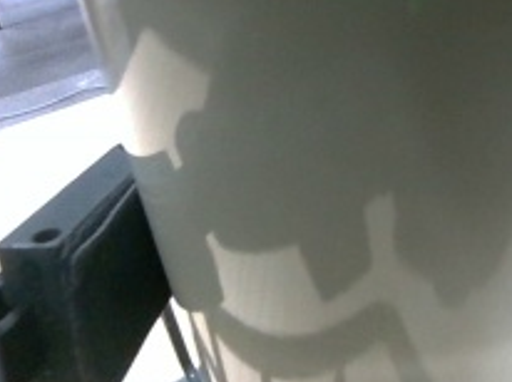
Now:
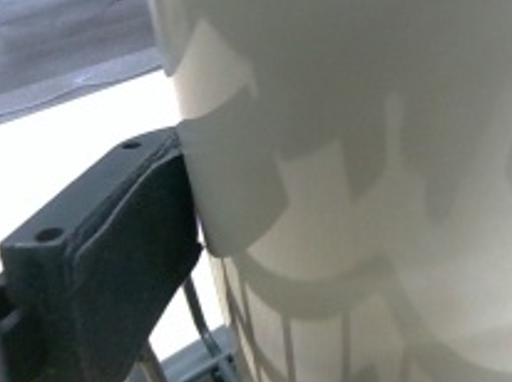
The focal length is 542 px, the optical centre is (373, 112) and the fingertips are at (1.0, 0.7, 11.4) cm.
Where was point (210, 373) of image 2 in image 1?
out of view
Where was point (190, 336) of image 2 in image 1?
[173, 374]
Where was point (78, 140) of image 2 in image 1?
[80, 141]
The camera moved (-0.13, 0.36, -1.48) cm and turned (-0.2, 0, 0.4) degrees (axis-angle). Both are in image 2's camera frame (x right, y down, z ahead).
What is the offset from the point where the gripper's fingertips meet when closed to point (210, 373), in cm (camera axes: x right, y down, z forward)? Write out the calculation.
In image 1: out of view, so can't triangulate
Depth ≈ 16.8 cm
Right of the camera = (x − centre x) × depth / focal length = (210 − 373) × 16.8 / 542 = -5.1 cm
Down from the camera = (y − centre y) × depth / focal length = (373 − 112) × 16.8 / 542 = 8.1 cm
From the fingertips = (right, down, depth) − fingertips = (-5.1, 8.1, 16.8) − (1.0, 0.7, 11.4) = (-6.1, 7.4, 5.4) cm
Between the fingers? no
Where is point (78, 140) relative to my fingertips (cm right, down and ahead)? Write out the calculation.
In image 1: (80, 141)
Lens distortion: small
Corrected for the turn = (80, 141) rotated by (0.2, 0, -0.4) degrees = (80, 141)
Disparity in x = 80 − 78 = 2 px, too small to triangulate
Depth ≈ 30.6 cm
Right of the camera = (x − centre x) × depth / focal length = (78 − 373) × 30.6 / 542 = -16.7 cm
Down from the camera = (y − centre y) × depth / focal length = (140 − 112) × 30.6 / 542 = 1.6 cm
From the fingertips = (right, down, depth) − fingertips = (-16.7, 1.6, 30.6) − (1.0, 0.7, 11.4) = (-17.7, 0.9, 19.2) cm
Between the fingers? no
